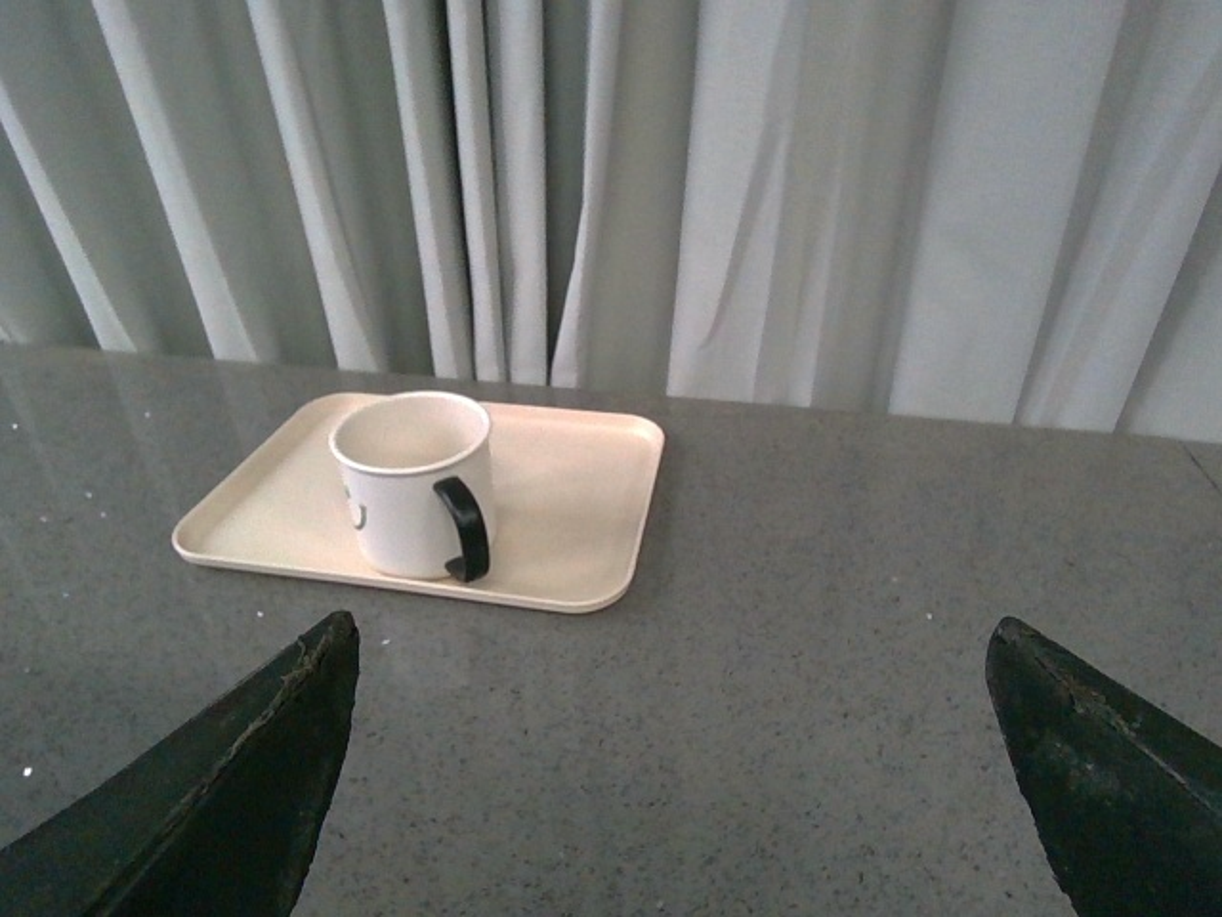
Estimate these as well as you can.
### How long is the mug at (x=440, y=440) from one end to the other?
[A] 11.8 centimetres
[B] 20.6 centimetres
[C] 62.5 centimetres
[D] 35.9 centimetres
A

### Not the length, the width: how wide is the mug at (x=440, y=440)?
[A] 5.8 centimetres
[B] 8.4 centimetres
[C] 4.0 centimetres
B

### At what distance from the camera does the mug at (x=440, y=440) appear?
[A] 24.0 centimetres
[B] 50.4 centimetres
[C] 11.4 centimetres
B

